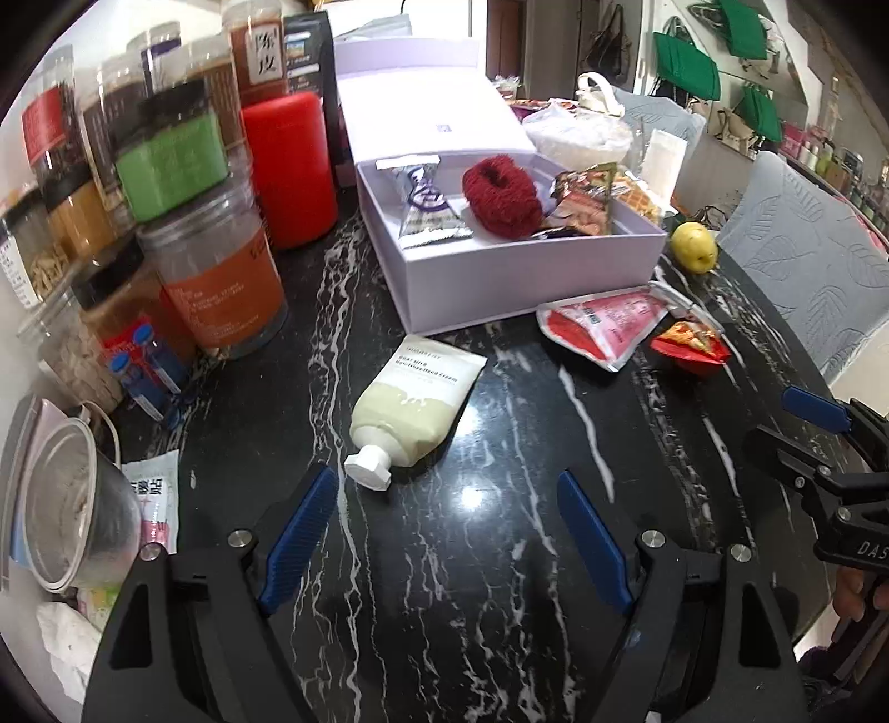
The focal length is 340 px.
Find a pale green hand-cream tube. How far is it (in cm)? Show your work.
Location: (414, 406)
Edge pixels: (365, 389), (447, 433)
Apparent span = √((447 − 365)² + (433 − 389)²) = 93 px
Physical span ≈ 4.8 cm
Distance = focal length × physical span ÷ apparent span = 340 × 4.8 ÷ 93 = 17.5 cm
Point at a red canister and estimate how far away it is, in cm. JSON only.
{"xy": [292, 167], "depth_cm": 24.1}
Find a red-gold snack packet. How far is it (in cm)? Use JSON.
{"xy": [689, 342], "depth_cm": 17.8}
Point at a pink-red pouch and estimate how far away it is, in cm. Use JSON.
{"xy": [606, 323], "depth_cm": 21.7}
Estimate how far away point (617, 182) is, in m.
0.320
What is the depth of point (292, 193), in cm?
25.7
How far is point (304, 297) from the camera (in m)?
0.251
